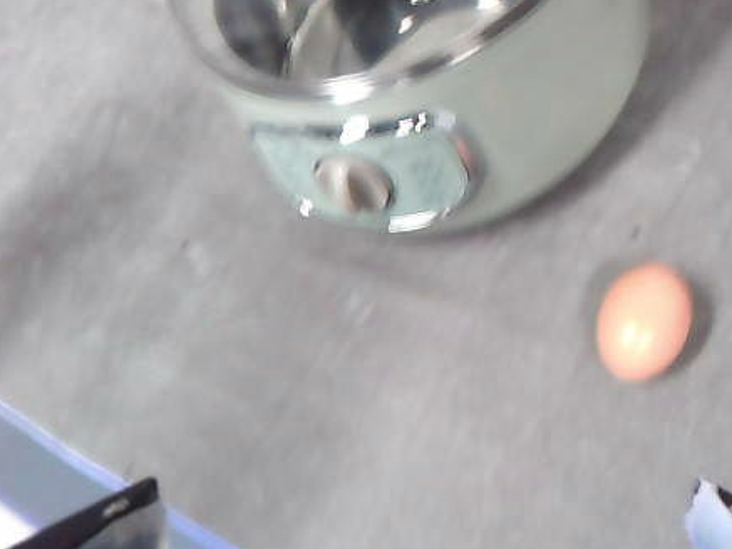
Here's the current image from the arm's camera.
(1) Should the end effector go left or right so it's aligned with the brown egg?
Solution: Right
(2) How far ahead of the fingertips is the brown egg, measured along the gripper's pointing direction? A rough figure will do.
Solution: 229 mm
